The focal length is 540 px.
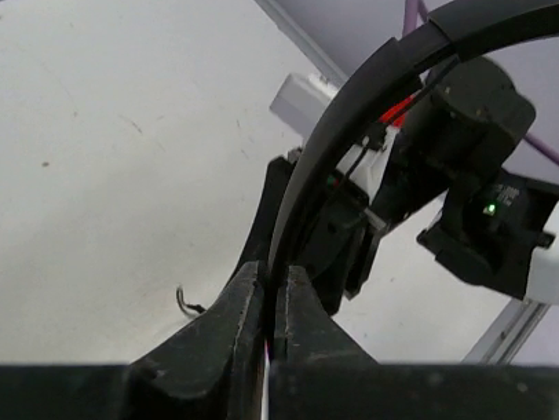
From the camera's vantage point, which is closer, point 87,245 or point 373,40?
point 87,245

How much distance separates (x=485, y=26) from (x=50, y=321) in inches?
20.74

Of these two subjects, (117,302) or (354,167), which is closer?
(354,167)

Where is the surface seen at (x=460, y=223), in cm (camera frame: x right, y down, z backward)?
(12.1, 0.9, -35.8)

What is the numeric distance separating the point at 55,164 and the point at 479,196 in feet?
1.484

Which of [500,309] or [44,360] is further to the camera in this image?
[500,309]

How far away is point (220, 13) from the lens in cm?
77.1

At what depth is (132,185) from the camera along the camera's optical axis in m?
0.619

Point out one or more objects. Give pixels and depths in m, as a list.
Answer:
- thin headband (554,2): 0.094 m

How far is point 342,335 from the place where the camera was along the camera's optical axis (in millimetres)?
94

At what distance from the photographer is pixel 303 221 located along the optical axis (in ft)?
0.397

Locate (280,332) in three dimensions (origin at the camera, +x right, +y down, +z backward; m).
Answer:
(0.000, 0.022, -0.097)

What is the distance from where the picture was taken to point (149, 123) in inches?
25.95

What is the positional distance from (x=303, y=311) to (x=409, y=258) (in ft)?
2.003

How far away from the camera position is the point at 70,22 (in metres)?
0.685

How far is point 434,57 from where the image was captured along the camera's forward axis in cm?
10.1

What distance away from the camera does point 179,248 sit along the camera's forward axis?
603 mm

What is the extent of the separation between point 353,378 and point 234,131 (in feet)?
2.196
